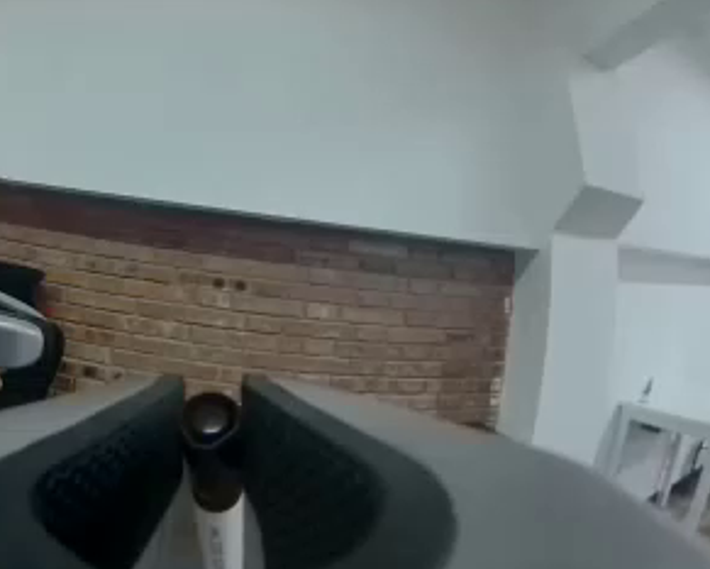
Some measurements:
In this picture, how far from the camera is the point at column 533, row 284 (m)? Roughly is fine. Just the number.

1.5

Which has the lower depth value, the point at column 501, row 230 or the point at column 106, row 81?

point at column 106, row 81

how far between the point at column 276, row 257 and the point at column 533, row 284
In m, please. Roughly is fine. Just the number.

1.0

